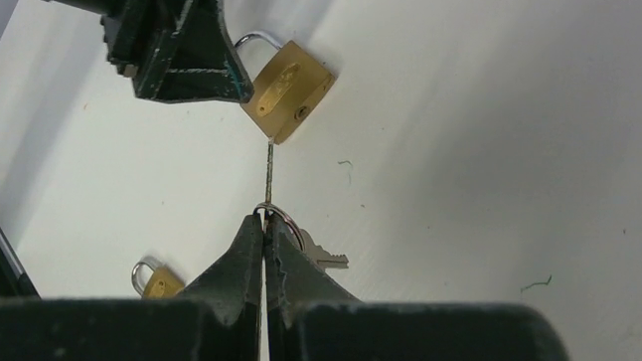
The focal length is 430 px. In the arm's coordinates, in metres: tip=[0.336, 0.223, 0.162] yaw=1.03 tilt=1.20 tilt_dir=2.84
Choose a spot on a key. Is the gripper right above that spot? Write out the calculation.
Key: at (340, 259)
Where the gripper would land: (392, 249)
Error right in the picture ~ -0.035 m
Error up in the picture ~ -0.005 m
Picture right, in the arm's axes = (cos(yaw), sin(yaw)) = (cos(1.03), sin(1.03)) = (0.515, 0.857)
Picture up, in the arm's axes = (-sin(yaw), cos(yaw)) = (-0.857, 0.515)
Move = error right * picture right + error up * picture up = -0.035 * (0.515, 0.857) + (-0.005) * (-0.857, 0.515) = (-0.014, -0.033) m
Goal = tip + move = (0.336, 0.223) + (-0.014, -0.033) = (0.322, 0.190) m
Distance to move = sqrt((-0.014)**2 + (-0.033)**2) = 0.036 m
Lined up (within 0.02 m)? 0.036 >= 0.02, so no
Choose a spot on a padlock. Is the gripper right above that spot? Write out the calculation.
Padlock: at (293, 82)
Where the gripper would land: (392, 249)
Error right in the picture ~ -0.060 m
Error up in the picture ~ 0.125 m
Picture right, in the arm's axes = (cos(yaw), sin(yaw)) = (cos(1.03), sin(1.03)) = (0.515, 0.857)
Picture up, in the arm's axes = (-sin(yaw), cos(yaw)) = (-0.857, 0.515)
Move = error right * picture right + error up * picture up = -0.060 * (0.515, 0.857) + 0.125 * (-0.857, 0.515) = (-0.138, 0.013) m
Goal = tip + move = (0.336, 0.223) + (-0.138, 0.013) = (0.198, 0.236) m
Distance to move = sqrt((-0.138)**2 + 0.013**2) = 0.139 m
Lined up (within 0.02 m)? 0.139 >= 0.02, so no
